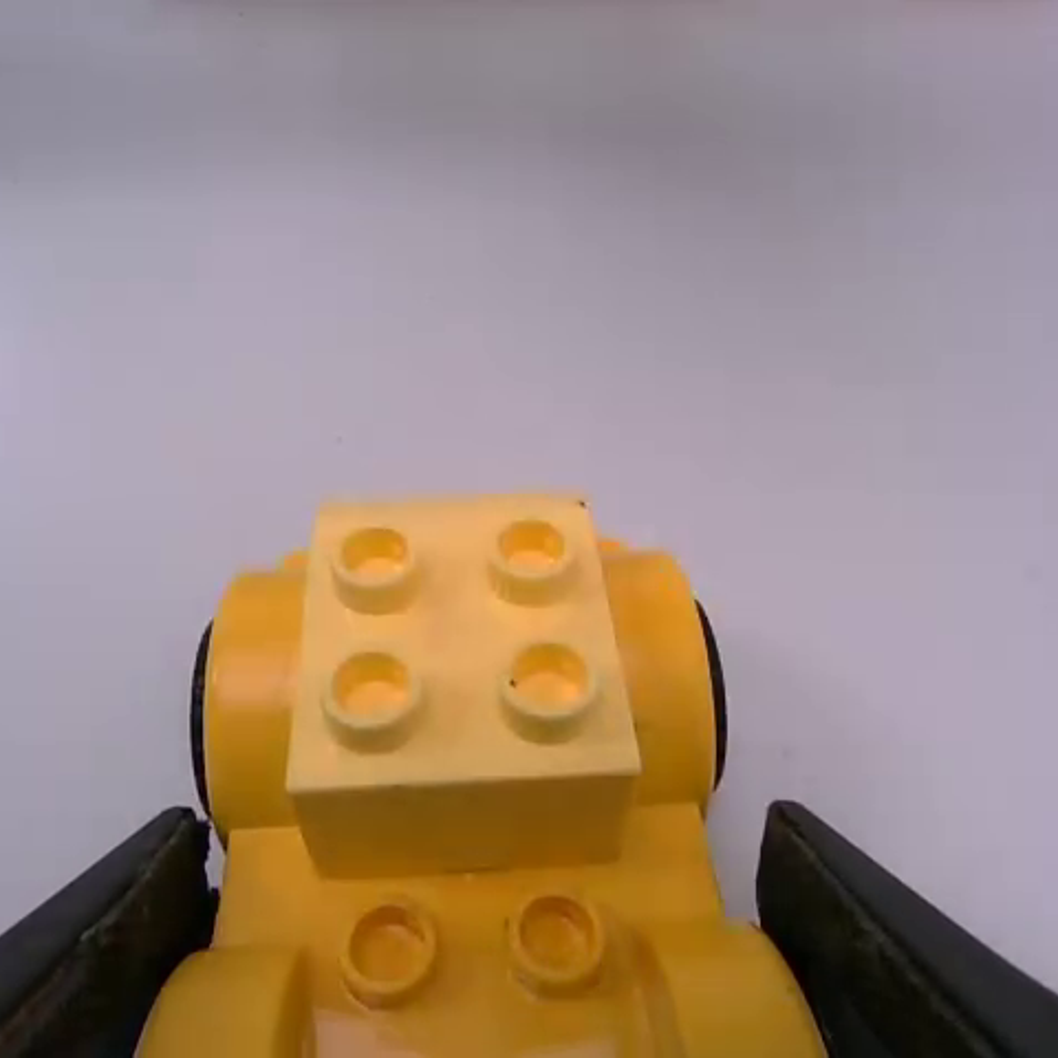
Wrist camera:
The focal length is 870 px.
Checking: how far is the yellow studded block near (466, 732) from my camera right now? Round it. 3 inches
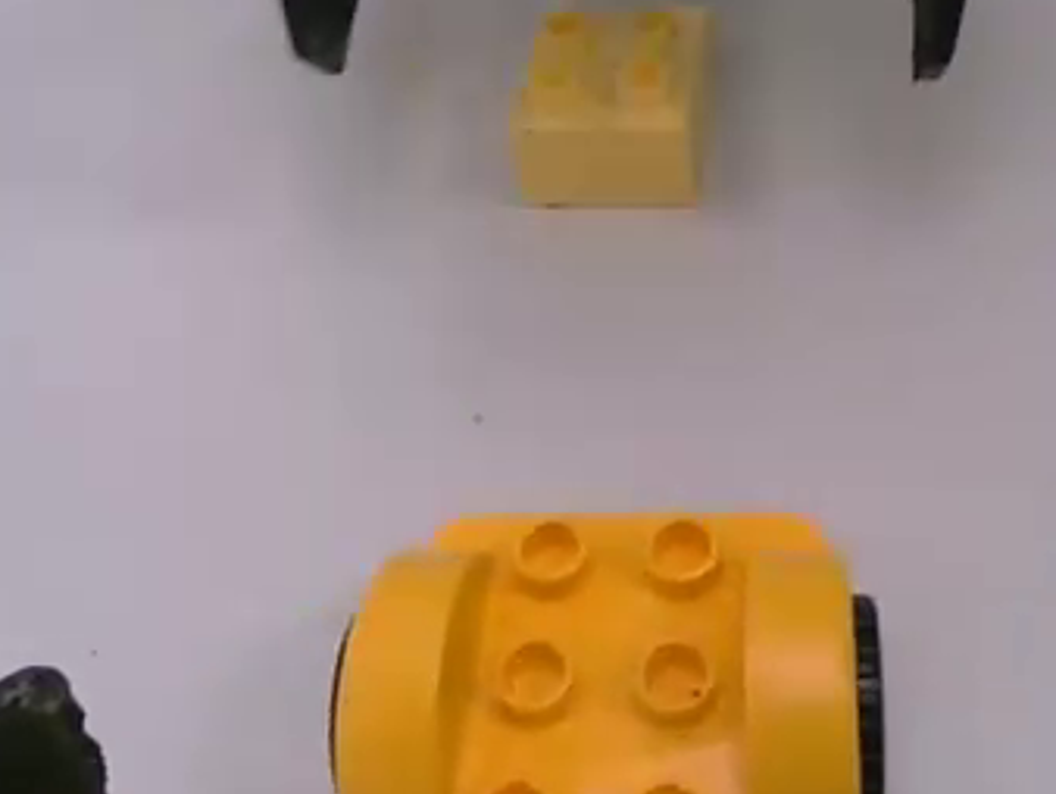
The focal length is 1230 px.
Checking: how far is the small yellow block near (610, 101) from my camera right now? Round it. 8 inches
